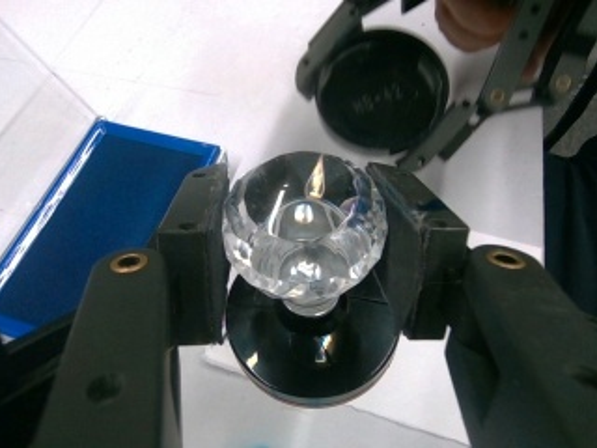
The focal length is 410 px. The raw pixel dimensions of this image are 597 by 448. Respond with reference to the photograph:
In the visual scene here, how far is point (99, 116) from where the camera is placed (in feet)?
0.803

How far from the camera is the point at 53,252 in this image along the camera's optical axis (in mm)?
204

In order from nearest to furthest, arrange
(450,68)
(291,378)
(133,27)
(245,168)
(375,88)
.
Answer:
1. (291,378)
2. (375,88)
3. (245,168)
4. (450,68)
5. (133,27)

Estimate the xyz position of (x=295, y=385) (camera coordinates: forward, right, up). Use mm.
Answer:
(98, -1, -39)

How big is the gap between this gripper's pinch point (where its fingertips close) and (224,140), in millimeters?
164

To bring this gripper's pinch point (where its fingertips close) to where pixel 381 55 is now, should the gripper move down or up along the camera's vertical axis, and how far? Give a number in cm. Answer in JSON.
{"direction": "up", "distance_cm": 6.6}

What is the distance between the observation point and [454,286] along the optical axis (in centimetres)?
8.3

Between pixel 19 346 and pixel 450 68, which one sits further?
pixel 450 68

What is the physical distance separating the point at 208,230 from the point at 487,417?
0.193 ft

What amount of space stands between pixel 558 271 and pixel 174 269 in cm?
28.6

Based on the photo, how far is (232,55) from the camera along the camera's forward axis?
29.6 cm

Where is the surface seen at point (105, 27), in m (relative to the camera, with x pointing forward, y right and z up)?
(0.316, -0.156, 0.158)

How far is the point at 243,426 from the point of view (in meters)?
0.180

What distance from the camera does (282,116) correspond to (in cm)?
26.7

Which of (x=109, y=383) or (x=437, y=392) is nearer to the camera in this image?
(x=109, y=383)

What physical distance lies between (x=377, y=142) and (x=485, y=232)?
9.8 centimetres

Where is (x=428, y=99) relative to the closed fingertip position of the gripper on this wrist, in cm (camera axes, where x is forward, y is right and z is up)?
(6.1, 5.4, 4.6)

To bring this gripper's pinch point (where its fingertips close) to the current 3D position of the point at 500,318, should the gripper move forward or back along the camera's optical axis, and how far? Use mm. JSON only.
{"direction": "back", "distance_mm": 43}

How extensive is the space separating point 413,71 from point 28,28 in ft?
1.051

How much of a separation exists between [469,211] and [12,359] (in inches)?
8.77

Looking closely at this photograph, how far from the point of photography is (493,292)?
7.0 cm

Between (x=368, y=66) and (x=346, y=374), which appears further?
(x=368, y=66)

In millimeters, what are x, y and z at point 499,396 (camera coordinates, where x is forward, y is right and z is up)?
(64, 31, -27)

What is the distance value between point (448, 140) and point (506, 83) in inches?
1.16

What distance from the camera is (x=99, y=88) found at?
0.927ft

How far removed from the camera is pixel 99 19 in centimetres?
32.1

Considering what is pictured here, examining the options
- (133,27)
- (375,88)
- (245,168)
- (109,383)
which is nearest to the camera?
(109,383)
